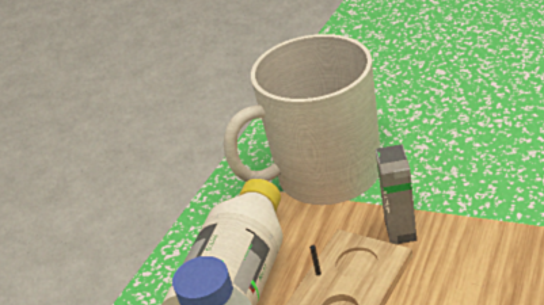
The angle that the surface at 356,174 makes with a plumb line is 2°.
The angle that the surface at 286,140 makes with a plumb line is 2°.
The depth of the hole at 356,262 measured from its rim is 0.4cm.
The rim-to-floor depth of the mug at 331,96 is 9.7cm.
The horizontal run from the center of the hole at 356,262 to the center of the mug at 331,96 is 11.8cm.
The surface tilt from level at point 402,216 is 90°.
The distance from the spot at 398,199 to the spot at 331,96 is 8.6cm.
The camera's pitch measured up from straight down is 53°.
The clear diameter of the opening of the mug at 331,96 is 8.5cm.
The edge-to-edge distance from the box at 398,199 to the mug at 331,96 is 3.4cm.
